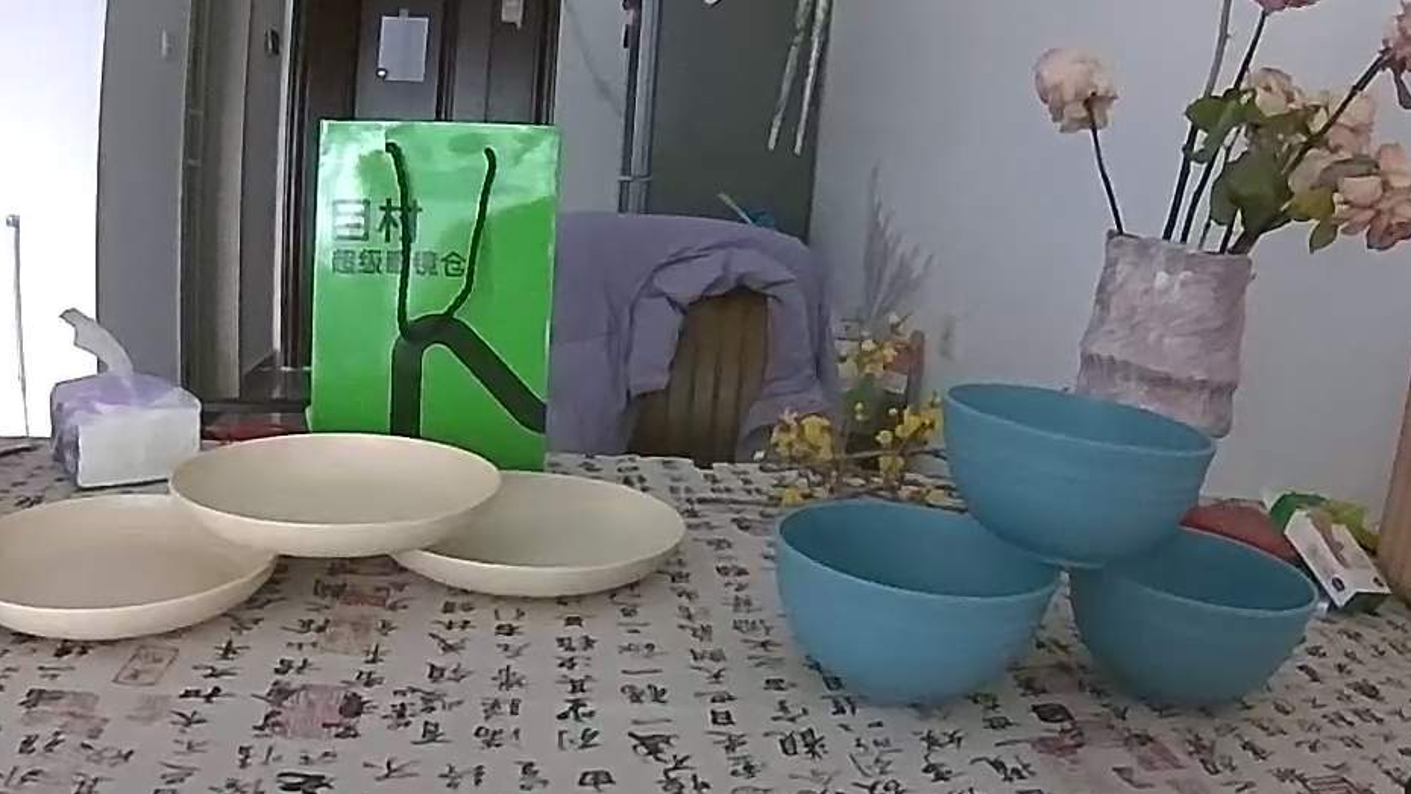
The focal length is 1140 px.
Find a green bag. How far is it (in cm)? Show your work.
Location: (431, 316)
Endpoints: (315, 286), (551, 298)
Span in the image = sqrt((551 - 315)^2 + (298 - 286)^2) = 236 px
Actual span ≈ 18.0 cm
Distance = focal length * actual span / span in the image = 1140 * 18.0 / 236 = 86.9 cm
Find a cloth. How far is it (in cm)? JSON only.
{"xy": [624, 275], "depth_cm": 156.4}
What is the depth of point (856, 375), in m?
0.929
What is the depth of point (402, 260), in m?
0.827
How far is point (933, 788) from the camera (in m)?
0.503
